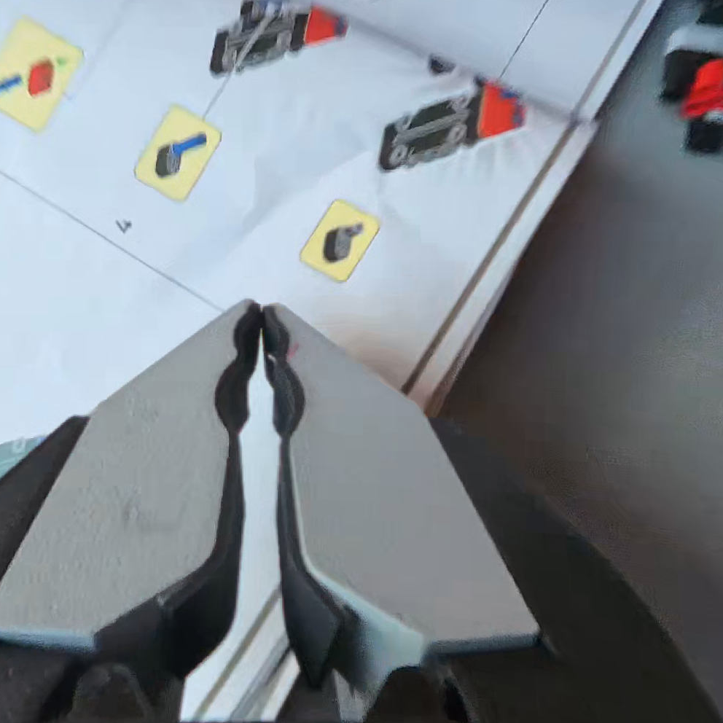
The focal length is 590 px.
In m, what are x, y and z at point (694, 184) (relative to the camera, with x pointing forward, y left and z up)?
(0.214, -0.105, 0.058)

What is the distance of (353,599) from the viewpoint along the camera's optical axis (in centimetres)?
6.9

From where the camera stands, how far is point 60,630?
60mm

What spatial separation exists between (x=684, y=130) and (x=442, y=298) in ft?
0.382

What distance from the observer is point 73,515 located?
73 mm

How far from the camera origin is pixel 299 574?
2.78 inches

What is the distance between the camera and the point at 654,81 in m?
0.224

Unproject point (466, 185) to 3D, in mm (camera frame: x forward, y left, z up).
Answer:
(172, -27, 49)

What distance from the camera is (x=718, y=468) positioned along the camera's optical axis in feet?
0.622

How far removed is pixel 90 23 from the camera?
169mm

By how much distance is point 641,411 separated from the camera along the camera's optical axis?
0.192 m

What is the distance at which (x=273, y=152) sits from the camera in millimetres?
171

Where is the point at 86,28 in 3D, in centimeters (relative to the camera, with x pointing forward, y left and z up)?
(16.9, 8.6, 10.2)
